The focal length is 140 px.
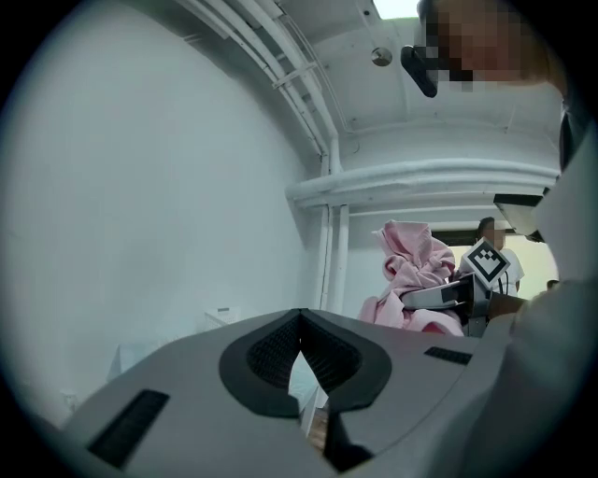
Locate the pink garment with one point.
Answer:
(412, 266)

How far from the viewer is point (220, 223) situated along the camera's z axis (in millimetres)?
754

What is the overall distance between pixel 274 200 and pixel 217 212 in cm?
52.4

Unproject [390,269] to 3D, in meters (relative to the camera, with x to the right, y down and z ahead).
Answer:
(0.148, 0.047, 0.204)

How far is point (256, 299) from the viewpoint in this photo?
0.98 meters

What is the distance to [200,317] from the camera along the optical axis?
61.8 centimetres

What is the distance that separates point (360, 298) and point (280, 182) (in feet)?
4.28

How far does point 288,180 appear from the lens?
131.7 centimetres

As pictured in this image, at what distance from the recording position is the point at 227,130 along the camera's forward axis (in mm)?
737

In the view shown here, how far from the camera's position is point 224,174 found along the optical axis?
0.76 metres

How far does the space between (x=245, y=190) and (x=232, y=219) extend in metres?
0.23

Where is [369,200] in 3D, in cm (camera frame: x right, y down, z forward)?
(64.2, -36.7, 117.7)

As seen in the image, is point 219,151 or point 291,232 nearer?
point 219,151

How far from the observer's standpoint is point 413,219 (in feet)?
3.75

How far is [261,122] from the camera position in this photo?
0.97 metres

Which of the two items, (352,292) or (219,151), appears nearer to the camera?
(219,151)

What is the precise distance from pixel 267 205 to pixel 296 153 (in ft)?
2.68

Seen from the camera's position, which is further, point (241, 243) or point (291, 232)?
point (291, 232)
